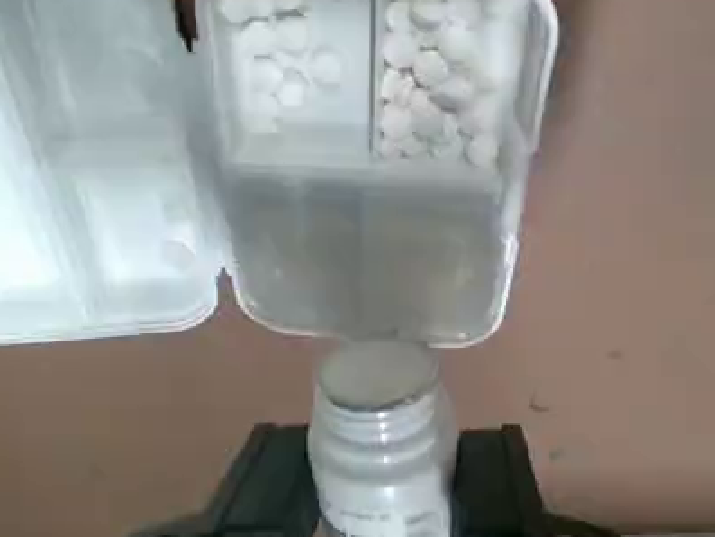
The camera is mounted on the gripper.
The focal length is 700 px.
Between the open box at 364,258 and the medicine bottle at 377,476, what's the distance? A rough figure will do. about 7 cm
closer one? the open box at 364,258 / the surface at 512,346 the open box at 364,258
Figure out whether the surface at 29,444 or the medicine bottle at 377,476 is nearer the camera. the medicine bottle at 377,476
